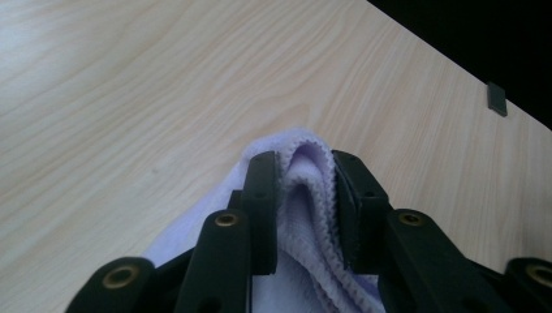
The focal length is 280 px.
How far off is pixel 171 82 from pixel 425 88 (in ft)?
0.756

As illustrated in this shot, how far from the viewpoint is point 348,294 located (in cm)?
9.5

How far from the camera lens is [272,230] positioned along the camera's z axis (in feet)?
0.252

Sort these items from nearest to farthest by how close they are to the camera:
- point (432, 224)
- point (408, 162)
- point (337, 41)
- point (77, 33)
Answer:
point (432, 224), point (77, 33), point (408, 162), point (337, 41)

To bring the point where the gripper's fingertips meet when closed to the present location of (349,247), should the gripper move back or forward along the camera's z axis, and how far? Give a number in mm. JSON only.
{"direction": "back", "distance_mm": 31}

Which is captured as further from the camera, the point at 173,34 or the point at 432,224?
the point at 173,34

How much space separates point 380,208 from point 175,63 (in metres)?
0.169

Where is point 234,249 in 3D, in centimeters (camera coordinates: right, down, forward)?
(-0.9, 2.0, 6.0)

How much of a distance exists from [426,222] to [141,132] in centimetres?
14.8

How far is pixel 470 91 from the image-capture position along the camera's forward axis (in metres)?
0.293

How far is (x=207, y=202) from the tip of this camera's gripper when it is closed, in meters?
0.062

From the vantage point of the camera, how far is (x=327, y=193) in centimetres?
9.3

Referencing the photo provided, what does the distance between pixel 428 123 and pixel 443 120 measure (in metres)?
0.020

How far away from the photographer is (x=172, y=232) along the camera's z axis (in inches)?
5.32

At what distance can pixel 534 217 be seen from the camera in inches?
9.05

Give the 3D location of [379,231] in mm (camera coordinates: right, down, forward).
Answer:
(28, 20, 77)

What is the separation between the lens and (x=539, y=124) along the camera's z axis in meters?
0.304

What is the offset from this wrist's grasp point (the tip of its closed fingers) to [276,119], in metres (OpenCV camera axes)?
(-0.009, -0.033, 0.082)

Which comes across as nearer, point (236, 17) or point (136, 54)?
point (136, 54)

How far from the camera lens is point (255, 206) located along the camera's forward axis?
7.7 centimetres

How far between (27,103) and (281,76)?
15.6cm

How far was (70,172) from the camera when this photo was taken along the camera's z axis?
0.454ft

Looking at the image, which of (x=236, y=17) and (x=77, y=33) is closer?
(x=77, y=33)

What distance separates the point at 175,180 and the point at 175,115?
0.043 meters

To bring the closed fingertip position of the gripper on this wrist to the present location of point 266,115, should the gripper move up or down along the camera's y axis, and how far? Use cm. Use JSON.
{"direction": "up", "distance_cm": 3.6}

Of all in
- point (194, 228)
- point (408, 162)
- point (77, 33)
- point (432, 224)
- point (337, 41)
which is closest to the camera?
point (432, 224)

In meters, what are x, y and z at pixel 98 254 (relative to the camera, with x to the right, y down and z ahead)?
(-0.080, 0.044, 0.126)
